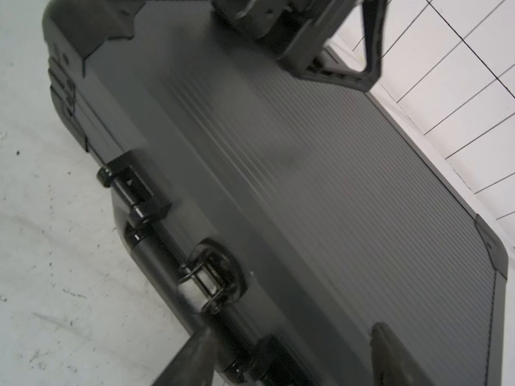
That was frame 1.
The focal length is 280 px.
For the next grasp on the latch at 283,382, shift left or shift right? left
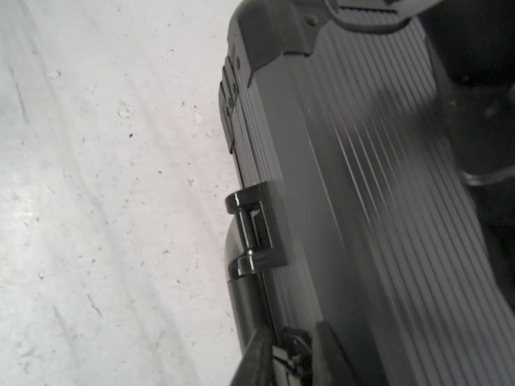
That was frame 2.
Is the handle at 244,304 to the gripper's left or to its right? left
